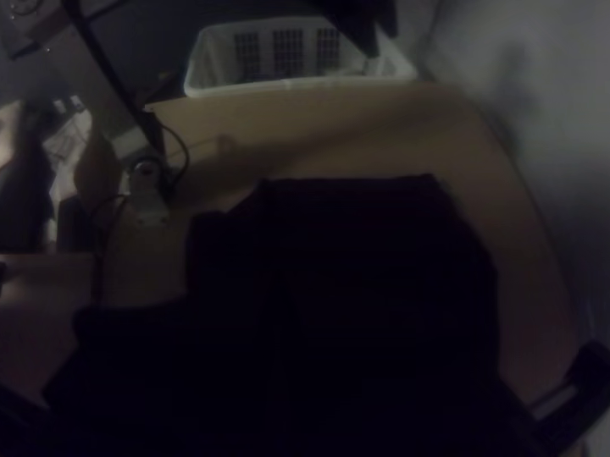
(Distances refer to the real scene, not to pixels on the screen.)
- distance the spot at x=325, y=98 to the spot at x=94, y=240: 50.8 cm
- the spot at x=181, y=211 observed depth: 41.5 cm
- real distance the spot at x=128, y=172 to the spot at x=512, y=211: 61.9 cm
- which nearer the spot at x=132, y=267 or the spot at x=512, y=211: The spot at x=132, y=267
